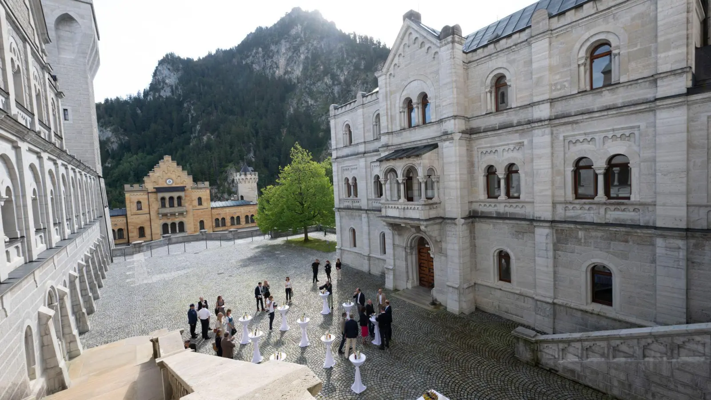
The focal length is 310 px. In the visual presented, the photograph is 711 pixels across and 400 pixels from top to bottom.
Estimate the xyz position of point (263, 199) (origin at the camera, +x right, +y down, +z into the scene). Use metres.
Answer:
(-11.35, -0.03, 37.72)

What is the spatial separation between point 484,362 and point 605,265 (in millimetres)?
5778

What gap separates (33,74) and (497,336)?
76.8 feet

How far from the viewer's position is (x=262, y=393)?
14.2 ft

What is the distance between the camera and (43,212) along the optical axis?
11.4 m

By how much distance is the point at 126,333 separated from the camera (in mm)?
14195

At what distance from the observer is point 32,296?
8.80 meters

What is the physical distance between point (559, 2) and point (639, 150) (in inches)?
309

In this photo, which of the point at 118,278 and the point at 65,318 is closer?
the point at 65,318

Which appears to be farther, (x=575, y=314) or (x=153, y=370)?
(x=575, y=314)

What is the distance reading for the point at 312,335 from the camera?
13.5m

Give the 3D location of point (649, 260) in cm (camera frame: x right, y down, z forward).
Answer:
(1004, 207, 1045)

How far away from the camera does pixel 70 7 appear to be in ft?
93.2

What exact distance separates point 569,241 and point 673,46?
7.08 m

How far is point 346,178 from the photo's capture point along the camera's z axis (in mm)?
23969

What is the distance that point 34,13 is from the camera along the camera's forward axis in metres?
14.6

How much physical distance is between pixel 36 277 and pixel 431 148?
15.6 meters

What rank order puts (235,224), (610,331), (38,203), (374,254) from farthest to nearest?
(235,224) → (374,254) → (38,203) → (610,331)

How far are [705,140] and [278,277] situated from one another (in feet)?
71.9

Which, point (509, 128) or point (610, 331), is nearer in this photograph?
point (610, 331)

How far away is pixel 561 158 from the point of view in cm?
1219

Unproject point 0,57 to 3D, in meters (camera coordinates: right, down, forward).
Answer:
(-10.93, -4.40, 9.43)

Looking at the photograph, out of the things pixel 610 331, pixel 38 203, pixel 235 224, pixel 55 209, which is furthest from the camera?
pixel 235 224
